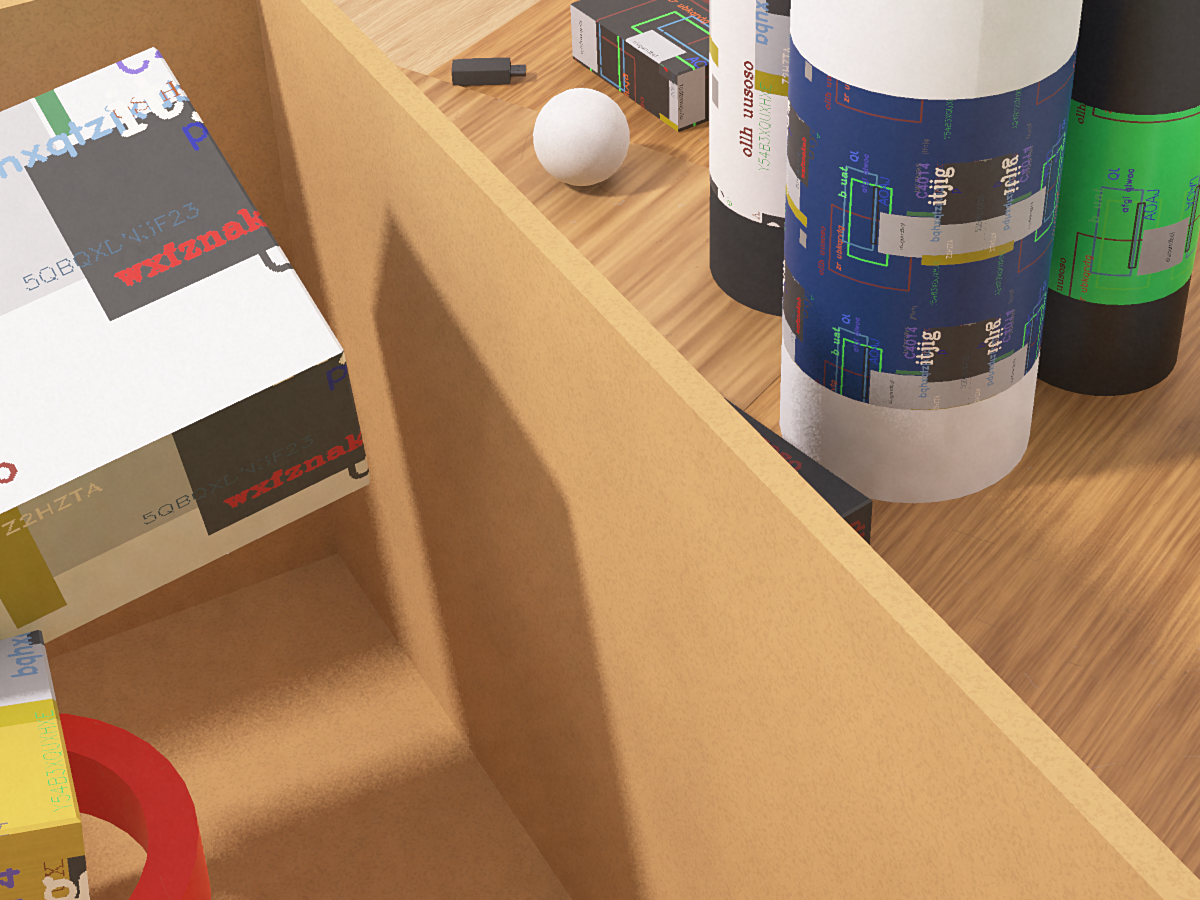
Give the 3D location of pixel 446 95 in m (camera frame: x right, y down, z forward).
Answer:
(-0.069, -0.158, 0.943)

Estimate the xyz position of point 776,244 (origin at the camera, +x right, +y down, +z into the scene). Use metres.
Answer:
(0.065, -0.076, 0.783)

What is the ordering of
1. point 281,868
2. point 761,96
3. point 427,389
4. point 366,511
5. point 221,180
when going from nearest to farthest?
point 221,180 < point 427,389 < point 281,868 < point 366,511 < point 761,96

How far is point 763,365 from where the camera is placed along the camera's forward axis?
77.9 centimetres

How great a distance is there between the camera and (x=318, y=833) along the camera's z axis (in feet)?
1.988

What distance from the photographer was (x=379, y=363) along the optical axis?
582 mm

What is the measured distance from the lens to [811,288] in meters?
0.685

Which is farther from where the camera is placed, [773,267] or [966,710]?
[773,267]

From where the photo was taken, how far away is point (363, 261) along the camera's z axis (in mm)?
564

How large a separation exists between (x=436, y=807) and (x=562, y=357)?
0.671ft

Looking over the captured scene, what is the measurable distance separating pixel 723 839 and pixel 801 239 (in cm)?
26.9

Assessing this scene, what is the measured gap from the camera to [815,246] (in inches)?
26.52

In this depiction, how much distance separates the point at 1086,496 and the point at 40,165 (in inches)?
15.20

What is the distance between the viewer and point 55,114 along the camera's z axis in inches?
18.97

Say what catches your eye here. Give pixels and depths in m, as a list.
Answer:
- ball [581,137]: 0.852 m

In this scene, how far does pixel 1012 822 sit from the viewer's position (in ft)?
1.118

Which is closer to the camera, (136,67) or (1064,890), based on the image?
(1064,890)

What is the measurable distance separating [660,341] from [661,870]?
0.151 metres
